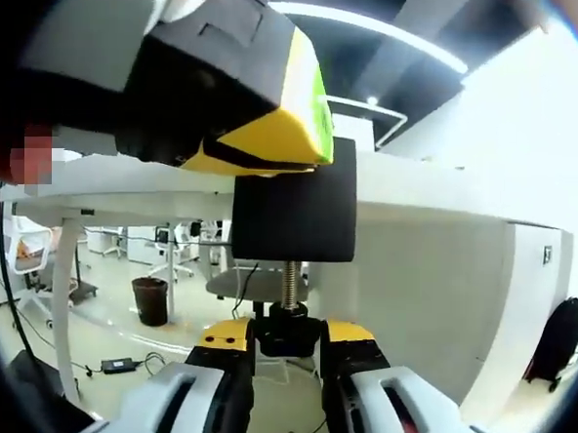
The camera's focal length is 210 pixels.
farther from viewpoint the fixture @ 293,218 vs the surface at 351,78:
the surface at 351,78
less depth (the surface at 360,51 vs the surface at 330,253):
the surface at 330,253
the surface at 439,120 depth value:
2.373m
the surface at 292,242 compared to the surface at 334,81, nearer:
the surface at 292,242
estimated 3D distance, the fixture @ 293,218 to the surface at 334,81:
3.468m
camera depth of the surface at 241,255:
0.073m
